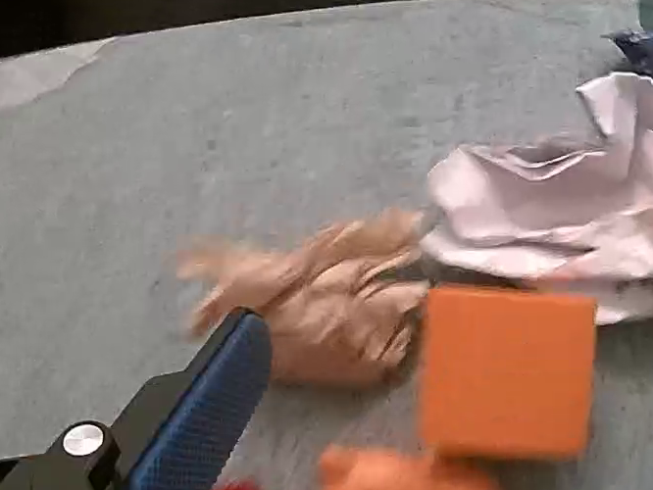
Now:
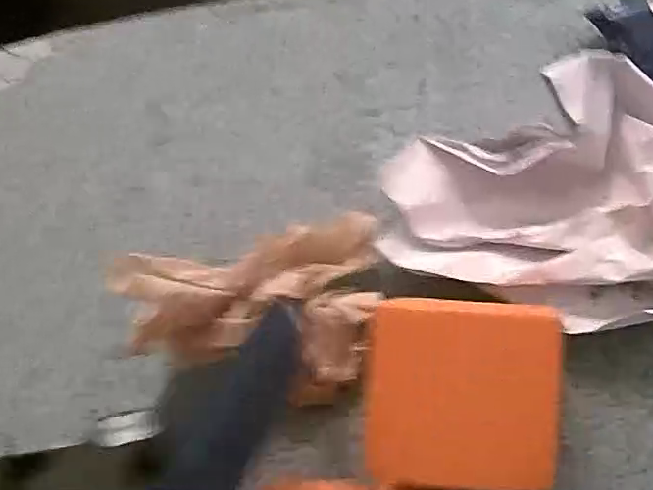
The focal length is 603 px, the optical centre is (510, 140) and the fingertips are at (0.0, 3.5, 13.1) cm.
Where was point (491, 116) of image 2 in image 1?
[523, 127]
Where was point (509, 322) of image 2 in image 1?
[550, 309]
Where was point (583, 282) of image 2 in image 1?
[609, 277]
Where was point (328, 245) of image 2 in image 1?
[377, 240]
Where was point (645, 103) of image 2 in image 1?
out of view
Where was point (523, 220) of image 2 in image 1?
[555, 222]
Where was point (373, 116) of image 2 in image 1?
[412, 126]
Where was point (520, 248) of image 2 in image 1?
[552, 246]
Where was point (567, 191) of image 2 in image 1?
[593, 197]
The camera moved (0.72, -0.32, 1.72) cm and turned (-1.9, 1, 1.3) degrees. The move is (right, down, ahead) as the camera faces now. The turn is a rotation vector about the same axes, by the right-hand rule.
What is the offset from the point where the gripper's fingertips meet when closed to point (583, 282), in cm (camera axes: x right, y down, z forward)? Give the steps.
Same point in image 1: (609, 277)
Lens distortion: small
Corrected for the turn = (609, 277) rotated by (1.9, -1, -1.3) degrees = (600, 254)
Disparity in y = 254 - 282 = -28 px
Pixels from centre = 254 - 140 = 114 px
Depth = (focal length * move down - pixels from centre * move ahead) / disparity = (603 * (-0.32) - 114 * 1.72) / (-28) = (-192.96 - 196.08) / (-28) = -389.04 / (-28) = 13.9 cm
Right of the camera = (x - centre x) * depth / focal length = (583 - 510) * 13.9 / 603 = 1.7 cm
Down from the camera = (y - centre y) * depth / focal length = (282 - 140) * 13.9 / 603 = 3.3 cm
Offset = (right, down, depth) - fingertips = (1.7, 3.3, 13.9) - (0.0, 3.5, 13.1) = (1.7, -0.2, 0.8) cm
Between the fingers? maybe
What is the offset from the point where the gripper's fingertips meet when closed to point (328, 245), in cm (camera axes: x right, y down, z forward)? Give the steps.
Same point in image 1: (377, 240)
Lens distortion: too large to triangulate
Depth by eye ~ 14.3 cm
Right of the camera ~ -4.5 cm
Down from the camera ~ 2.6 cm
Offset = (right, down, depth) - fingertips = (-4.5, 2.6, 14.3) - (0.0, 3.5, 13.1) = (-4.5, -0.9, 1.2) cm
Between the fingers? maybe
